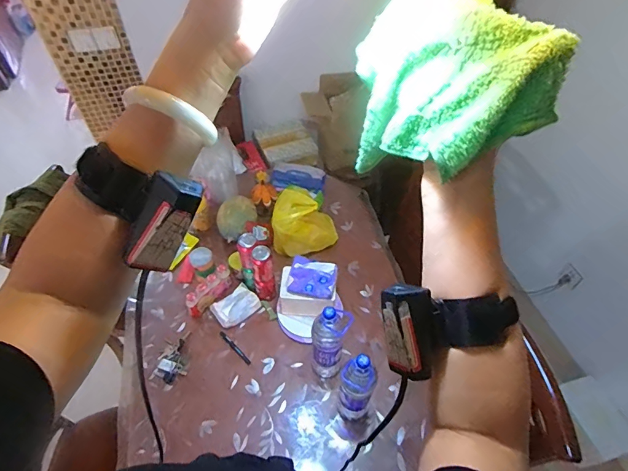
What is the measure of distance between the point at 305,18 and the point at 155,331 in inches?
57.36

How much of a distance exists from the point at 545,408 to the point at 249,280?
877 mm

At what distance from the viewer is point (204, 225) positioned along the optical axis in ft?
4.831

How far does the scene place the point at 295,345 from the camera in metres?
1.221

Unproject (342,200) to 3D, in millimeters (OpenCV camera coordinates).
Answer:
(117, -144, 1628)

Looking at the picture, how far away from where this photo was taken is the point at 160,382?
1135mm

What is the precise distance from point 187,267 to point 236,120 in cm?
85.7

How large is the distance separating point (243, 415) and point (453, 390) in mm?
929

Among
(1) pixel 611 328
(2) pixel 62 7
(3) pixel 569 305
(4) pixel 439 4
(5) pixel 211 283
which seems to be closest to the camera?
(4) pixel 439 4

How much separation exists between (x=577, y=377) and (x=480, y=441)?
1757 millimetres

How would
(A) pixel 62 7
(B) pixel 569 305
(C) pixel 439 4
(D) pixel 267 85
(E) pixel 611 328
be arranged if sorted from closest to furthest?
(C) pixel 439 4, (A) pixel 62 7, (E) pixel 611 328, (B) pixel 569 305, (D) pixel 267 85

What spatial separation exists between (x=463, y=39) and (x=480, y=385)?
252 mm

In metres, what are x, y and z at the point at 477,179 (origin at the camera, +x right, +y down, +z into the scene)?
(0.128, -0.043, 0.311)

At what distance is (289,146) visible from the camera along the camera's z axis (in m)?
1.943

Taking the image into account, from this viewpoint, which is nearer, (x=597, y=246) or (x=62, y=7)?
(x=62, y=7)

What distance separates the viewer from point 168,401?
1.114 metres

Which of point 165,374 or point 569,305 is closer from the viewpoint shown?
point 165,374

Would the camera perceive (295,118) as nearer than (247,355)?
No

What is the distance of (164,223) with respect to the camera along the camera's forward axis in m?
0.258

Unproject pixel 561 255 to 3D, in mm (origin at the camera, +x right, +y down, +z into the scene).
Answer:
(1157, 93, 1860)

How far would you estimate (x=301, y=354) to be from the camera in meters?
1.201

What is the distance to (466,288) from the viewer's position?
0.297 meters

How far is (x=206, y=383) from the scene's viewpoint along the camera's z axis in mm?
1147
